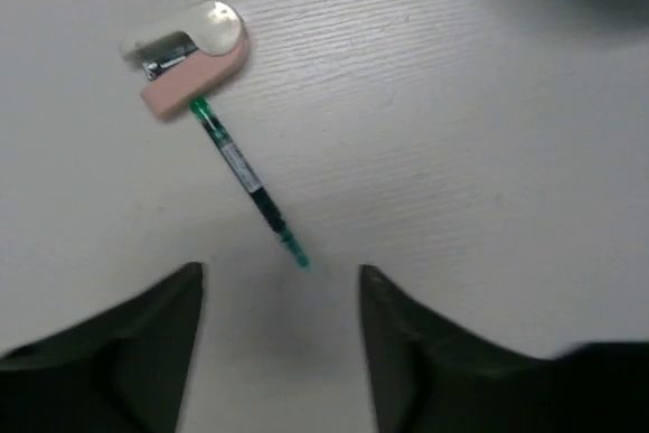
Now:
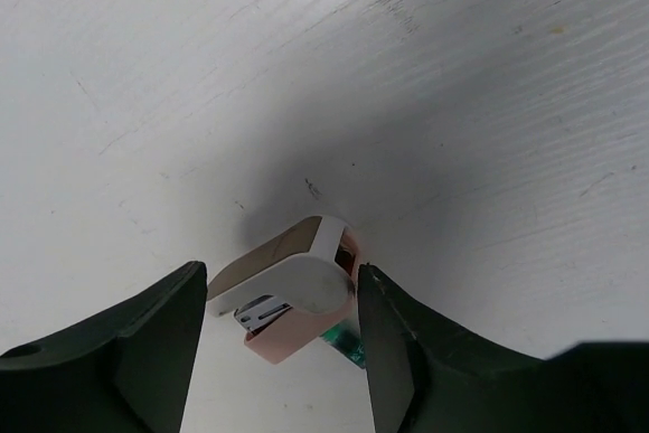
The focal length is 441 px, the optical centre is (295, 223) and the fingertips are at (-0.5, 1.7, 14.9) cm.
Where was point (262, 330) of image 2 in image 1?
[160, 74]
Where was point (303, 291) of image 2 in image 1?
[209, 30]
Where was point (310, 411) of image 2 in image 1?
[160, 212]
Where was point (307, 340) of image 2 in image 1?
[193, 89]
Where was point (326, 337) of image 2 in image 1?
[198, 114]
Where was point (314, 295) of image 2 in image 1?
[215, 35]
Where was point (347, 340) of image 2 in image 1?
[211, 122]
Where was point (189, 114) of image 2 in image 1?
out of view
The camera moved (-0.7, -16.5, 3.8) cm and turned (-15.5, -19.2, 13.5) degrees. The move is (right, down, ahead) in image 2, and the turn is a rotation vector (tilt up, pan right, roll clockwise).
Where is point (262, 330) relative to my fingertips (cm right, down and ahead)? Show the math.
Same point in image 1: (160, 74)
Lens distortion: small
With the camera's turn undone = (160, 74) rotated by (15.5, 19.2, -13.5) degrees = (257, -39)
Parallax in y = -39 - 330 = -369 px
Pixels from centre = -39 - 223 = -262 px
Depth = (focal length * move down - pixels from centre * move ahead) / parallax = (441 * (-16.5) - (-262) * 3.8) / (-369) = (-7276.5 - (-995.6)) / (-369) = -6280.9 / (-369) = 17.0 cm
Right of the camera = (x - centre x) * depth / focal length = (262 - 295) * 17.0 / 441 = -1.3 cm
Down from the camera = (y - centre y) * depth / focal length = (330 - 223) * 17.0 / 441 = 4.1 cm
From the fingertips = (right, down, depth) - fingertips = (-1.3, 4.1, 17.0) - (-0.5, 1.7, 14.9) = (-0.8, 2.4, 2.1) cm
If I closed now, would that point be between the fingertips? no
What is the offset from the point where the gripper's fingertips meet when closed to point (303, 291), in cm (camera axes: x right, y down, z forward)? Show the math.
Same point in image 1: (209, 30)
Lens distortion: small
With the camera's turn undone = (209, 30) rotated by (15.5, 19.2, -13.5) degrees = (292, -114)
Parallax in y = -114 - 291 = -405 px
Pixels from centre = -114 - 223 = -337 px
Depth = (focal length * move down - pixels from centre * move ahead) / parallax = (441 * (-16.5) - (-337) * 3.8) / (-405) = (-7276.5 - (-1280.6)) / (-405) = -5995.9 / (-405) = 14.8 cm
Right of the camera = (x - centre x) * depth / focal length = (303 - 295) * 14.8 / 441 = 0.3 cm
Down from the camera = (y - centre y) * depth / focal length = (291 - 223) * 14.8 / 441 = 2.3 cm
From the fingertips = (right, down, depth) - fingertips = (0.3, 2.3, 14.8) - (-0.5, 1.7, 14.9) = (0.8, 0.6, -0.1) cm
If I closed now, would that point be between the fingertips? yes
